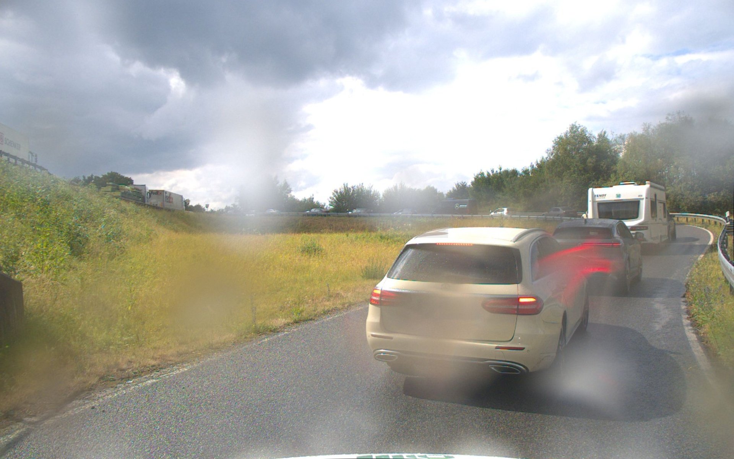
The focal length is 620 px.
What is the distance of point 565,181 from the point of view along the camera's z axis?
77182 millimetres

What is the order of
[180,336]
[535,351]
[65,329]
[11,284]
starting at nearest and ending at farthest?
[535,351], [11,284], [65,329], [180,336]

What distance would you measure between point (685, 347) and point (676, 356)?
62cm

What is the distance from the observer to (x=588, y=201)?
2420 cm

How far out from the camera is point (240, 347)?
7.78 metres

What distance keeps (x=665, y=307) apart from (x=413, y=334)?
7107mm

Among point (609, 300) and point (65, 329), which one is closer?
point (65, 329)

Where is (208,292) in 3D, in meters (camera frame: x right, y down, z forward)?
(-3.61, 1.39, 13.56)

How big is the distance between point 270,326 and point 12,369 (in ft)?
11.1

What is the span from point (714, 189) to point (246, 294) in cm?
6449

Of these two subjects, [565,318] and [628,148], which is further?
[628,148]

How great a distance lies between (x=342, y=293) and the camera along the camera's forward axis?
13907mm

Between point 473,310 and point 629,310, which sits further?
point 629,310

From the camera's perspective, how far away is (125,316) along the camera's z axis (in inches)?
412

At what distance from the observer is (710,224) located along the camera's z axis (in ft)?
133

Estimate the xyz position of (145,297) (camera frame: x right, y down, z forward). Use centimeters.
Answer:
(-470, 141, 1279)

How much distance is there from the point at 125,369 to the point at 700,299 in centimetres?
918

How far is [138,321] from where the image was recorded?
10.0 metres

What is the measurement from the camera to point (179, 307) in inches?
476

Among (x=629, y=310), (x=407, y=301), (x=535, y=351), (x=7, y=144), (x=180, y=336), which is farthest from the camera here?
(x=7, y=144)

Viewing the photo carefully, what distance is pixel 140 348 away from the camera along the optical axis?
27.0 ft

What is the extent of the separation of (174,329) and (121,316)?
81 centimetres

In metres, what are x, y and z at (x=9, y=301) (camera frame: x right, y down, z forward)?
(-4.43, 0.88, 7.53)
